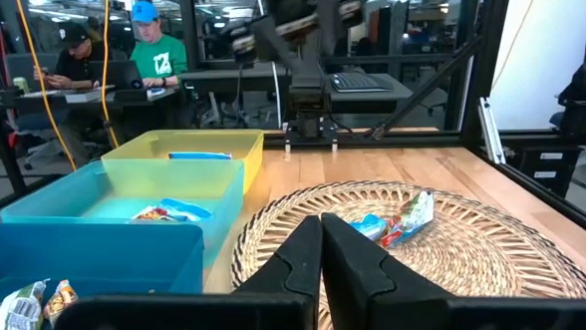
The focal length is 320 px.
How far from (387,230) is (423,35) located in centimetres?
369.8

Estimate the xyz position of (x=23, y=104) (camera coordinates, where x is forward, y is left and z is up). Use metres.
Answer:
(1.862, 1.597, 0.360)

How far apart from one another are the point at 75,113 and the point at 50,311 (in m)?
2.168

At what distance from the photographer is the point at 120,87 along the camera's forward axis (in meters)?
2.248

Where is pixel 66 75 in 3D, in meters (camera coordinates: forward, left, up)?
(2.636, 1.890, 0.747)

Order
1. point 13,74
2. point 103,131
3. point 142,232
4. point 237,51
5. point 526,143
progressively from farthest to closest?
point 13,74 → point 103,131 → point 526,143 → point 237,51 → point 142,232

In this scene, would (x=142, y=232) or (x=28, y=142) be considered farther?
(x=28, y=142)

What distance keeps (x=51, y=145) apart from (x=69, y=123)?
5.886ft

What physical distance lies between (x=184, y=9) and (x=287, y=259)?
1.185 m

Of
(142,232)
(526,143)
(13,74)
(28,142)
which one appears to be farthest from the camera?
(28,142)

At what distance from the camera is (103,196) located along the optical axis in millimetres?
533

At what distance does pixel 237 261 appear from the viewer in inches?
14.50

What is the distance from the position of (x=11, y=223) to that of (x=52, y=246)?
0.048 meters

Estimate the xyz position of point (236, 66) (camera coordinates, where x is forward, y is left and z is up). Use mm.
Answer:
(1184, 207, 361)

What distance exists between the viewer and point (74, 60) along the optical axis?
2.601 meters

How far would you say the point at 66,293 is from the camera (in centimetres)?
28.8

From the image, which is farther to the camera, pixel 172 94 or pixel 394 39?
pixel 394 39

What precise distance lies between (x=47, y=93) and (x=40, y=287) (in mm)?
2229

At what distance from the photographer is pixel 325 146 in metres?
0.760

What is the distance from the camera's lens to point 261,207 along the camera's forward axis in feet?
1.664

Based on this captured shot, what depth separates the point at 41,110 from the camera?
1.874 metres

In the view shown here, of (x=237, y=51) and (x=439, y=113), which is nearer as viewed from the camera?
(x=237, y=51)

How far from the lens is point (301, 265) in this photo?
6.8 centimetres
